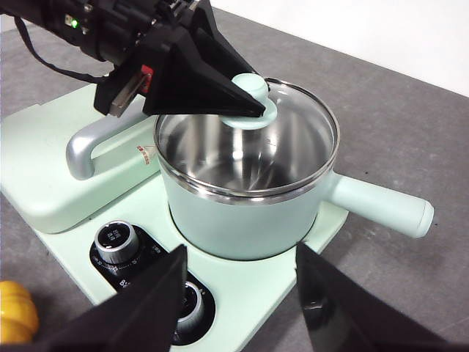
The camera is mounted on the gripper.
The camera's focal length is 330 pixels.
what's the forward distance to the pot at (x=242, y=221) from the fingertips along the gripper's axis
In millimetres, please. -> 116
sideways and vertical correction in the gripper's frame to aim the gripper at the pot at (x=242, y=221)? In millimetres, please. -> right 1, down 51
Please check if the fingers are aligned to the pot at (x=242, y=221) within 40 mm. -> No.
